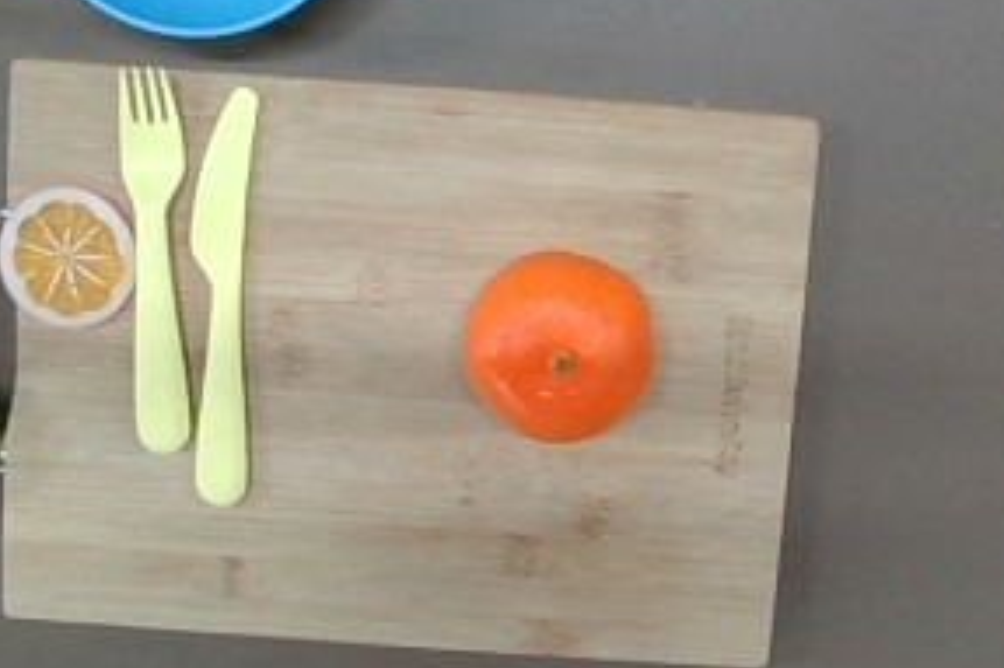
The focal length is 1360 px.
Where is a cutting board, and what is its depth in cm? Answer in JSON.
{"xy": [404, 522], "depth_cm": 57.2}
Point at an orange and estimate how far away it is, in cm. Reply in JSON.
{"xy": [557, 347], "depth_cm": 50.6}
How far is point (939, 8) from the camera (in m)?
0.56
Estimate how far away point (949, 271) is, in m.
0.58
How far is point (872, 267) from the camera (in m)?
0.57
